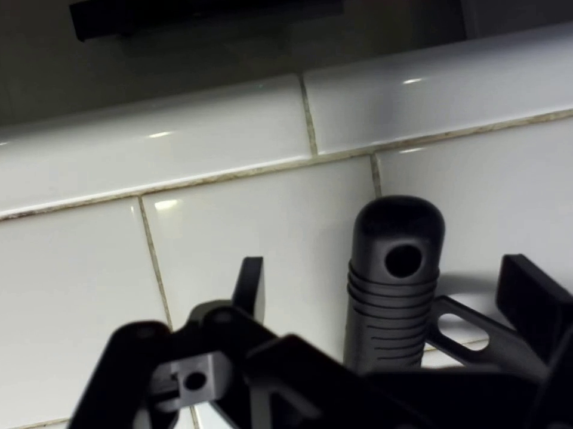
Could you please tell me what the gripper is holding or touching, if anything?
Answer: It seems to be holding or touching a black utensil with a ribbed handle that has a hole near its end.
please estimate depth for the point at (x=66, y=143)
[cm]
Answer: 20.5
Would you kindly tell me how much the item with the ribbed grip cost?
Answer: I can't tell its price from the photo.
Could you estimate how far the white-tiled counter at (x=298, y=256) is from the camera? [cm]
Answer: 21.6
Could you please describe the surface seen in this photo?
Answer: It is a surface of glossy white tiles with dingy grout lines between them.
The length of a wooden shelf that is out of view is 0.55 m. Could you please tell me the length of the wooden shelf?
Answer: The wooden shelf is 0.55 m long.
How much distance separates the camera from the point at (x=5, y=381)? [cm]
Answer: 22.3
